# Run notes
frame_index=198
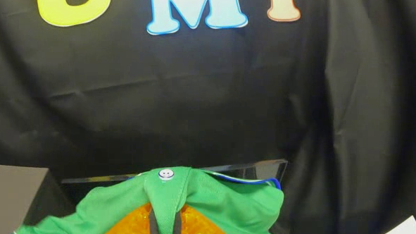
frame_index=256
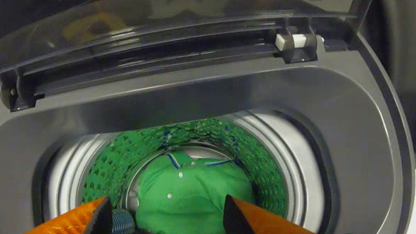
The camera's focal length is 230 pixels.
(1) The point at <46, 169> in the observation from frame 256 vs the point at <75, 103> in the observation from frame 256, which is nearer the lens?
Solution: Of the point at <46, 169> in the observation from frame 256 and the point at <75, 103> in the observation from frame 256, the camera is closer to the point at <75, 103> in the observation from frame 256.
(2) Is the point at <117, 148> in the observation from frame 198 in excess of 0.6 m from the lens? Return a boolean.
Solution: true
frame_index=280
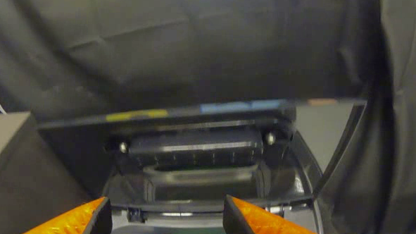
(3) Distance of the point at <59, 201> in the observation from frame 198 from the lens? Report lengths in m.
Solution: The z-distance from the camera to the point at <59, 201> in the observation from frame 198 is 0.304 m.
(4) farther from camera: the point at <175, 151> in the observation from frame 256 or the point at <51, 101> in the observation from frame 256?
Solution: Between the point at <175, 151> in the observation from frame 256 and the point at <51, 101> in the observation from frame 256, the more distant from the lens is the point at <175, 151> in the observation from frame 256.
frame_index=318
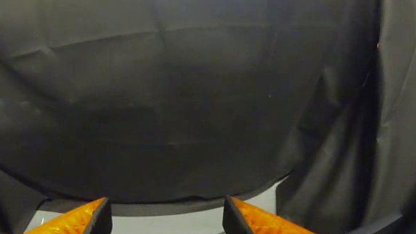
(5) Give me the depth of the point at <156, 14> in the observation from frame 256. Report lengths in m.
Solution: The depth of the point at <156, 14> in the observation from frame 256 is 0.134 m.
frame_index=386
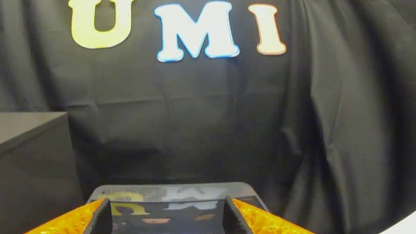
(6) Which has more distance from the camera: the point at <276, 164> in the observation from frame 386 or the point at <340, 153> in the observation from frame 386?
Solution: Between the point at <340, 153> in the observation from frame 386 and the point at <276, 164> in the observation from frame 386, the object deeper in the scene is the point at <276, 164> in the observation from frame 386.
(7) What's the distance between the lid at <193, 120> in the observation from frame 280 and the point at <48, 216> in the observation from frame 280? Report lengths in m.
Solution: The Euclidean distance from the lid at <193, 120> in the observation from frame 280 to the point at <48, 216> in the observation from frame 280 measures 0.255 m.
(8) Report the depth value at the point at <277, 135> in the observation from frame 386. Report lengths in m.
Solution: The point at <277, 135> in the observation from frame 386 has a depth from the camera of 1.111 m.
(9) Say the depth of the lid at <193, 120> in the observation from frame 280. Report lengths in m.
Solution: Relative to the camera, the lid at <193, 120> in the observation from frame 280 sits at a depth of 0.205 m.
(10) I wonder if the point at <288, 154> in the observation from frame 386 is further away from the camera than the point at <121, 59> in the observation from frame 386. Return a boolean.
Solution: true
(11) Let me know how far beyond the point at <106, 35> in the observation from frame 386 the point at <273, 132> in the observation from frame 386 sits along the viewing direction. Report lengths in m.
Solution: The point at <273, 132> in the observation from frame 386 is farther from the camera than the point at <106, 35> in the observation from frame 386 by 0.230 m.
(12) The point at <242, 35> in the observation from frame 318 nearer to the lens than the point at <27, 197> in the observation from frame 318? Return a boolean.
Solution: true
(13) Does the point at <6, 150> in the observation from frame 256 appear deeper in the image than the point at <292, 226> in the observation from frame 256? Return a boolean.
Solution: true
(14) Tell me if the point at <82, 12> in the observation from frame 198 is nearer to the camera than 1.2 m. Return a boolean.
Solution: true
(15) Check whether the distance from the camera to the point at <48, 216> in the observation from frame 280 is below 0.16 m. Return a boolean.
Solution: false
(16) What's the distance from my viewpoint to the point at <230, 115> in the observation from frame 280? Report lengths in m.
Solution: The scene depth at the point at <230, 115> in the observation from frame 280 is 0.203 m.
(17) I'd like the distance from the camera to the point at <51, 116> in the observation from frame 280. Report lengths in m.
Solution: The scene depth at the point at <51, 116> in the observation from frame 280 is 0.787 m.
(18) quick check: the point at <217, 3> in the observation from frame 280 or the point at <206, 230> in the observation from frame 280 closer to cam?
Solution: Of the two, the point at <217, 3> in the observation from frame 280 and the point at <206, 230> in the observation from frame 280, the one nearest the camera is the point at <206, 230> in the observation from frame 280.
